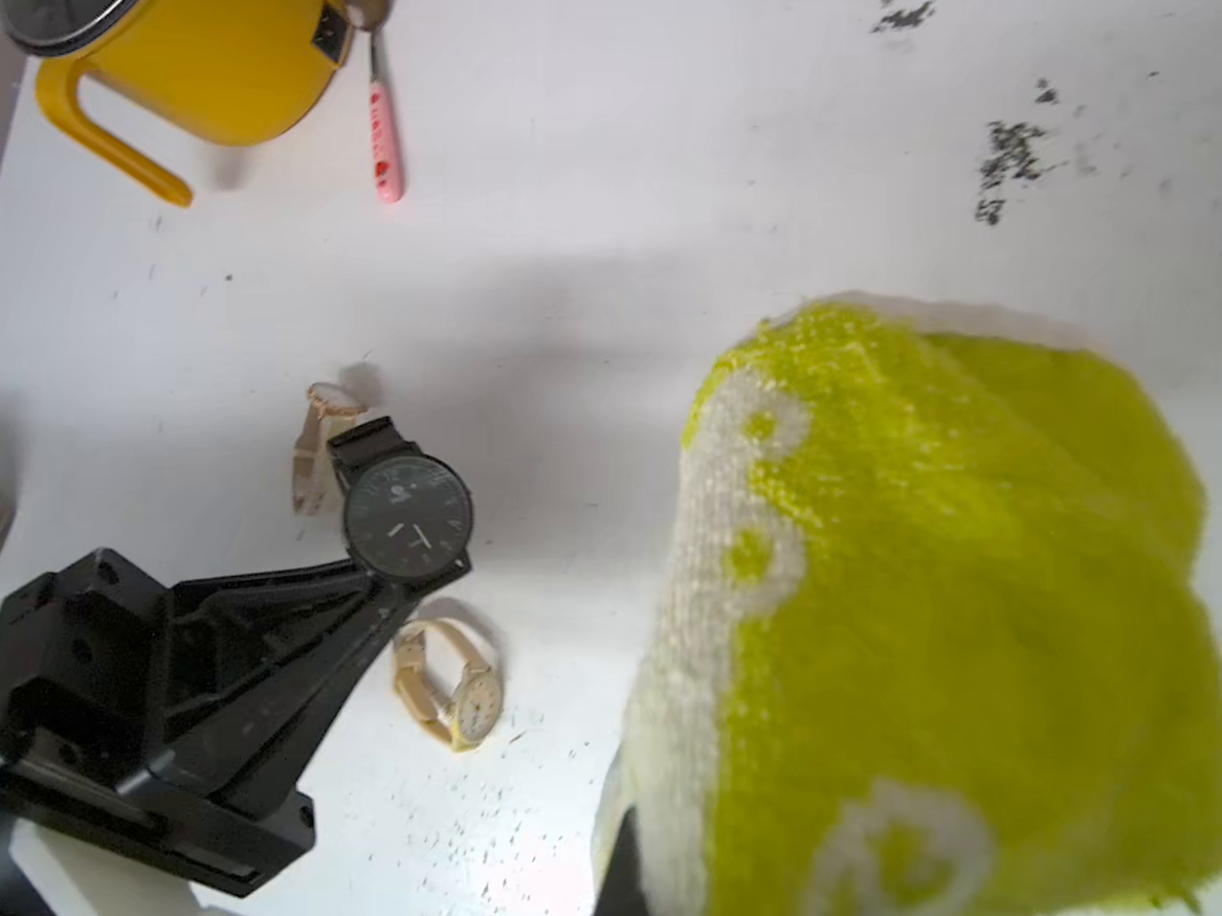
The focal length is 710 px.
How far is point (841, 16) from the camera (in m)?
0.366
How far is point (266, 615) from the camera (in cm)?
23.8
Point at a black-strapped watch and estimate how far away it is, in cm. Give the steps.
Location: (408, 511)
Endpoints: (343, 511), (466, 488)
Span in pixels = sqrt((466 - 343)^2 + (511 - 488)^2) = 125 px
True span: about 3.7 cm
Distance from the camera = focal length * true span / span in pixels = 710 * 3.7 / 125 = 21.0 cm
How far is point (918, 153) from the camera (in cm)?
34.0
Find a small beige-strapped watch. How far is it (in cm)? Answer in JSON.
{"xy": [458, 720], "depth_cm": 34.4}
